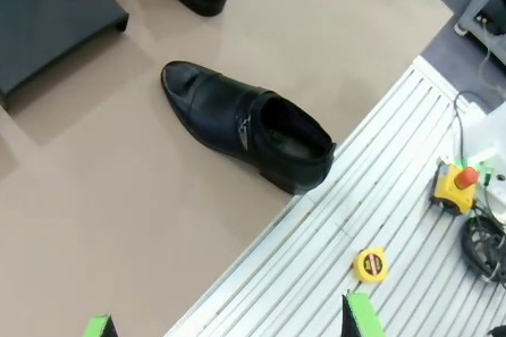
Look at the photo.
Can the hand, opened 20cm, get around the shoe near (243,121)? yes
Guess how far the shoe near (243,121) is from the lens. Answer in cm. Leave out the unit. 50.7
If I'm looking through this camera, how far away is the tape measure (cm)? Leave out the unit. 69.1
